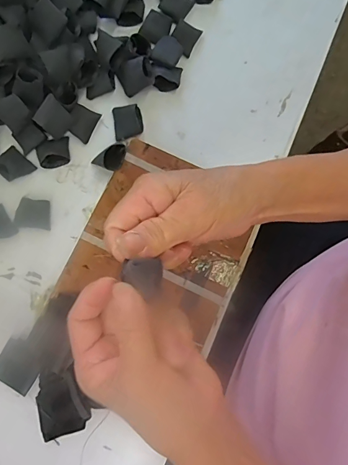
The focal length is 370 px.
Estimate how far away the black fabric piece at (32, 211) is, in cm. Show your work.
Endpoints: (14, 214), (50, 214)
Physical span: about 4.3 cm
Span in the image = 50 - 14 = 36 px
Depth = focal length * physical span / span in the image = 370 * 4.3 / 36 = 44.2 cm
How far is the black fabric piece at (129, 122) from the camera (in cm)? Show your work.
Endpoints: (125, 105), (130, 138)
Physical span: about 4.1 cm
Span in the image = sqrt((130 - 125)^2 + (138 - 105)^2) = 33 px
Depth = focal length * physical span / span in the image = 370 * 4.1 / 33 = 46.0 cm
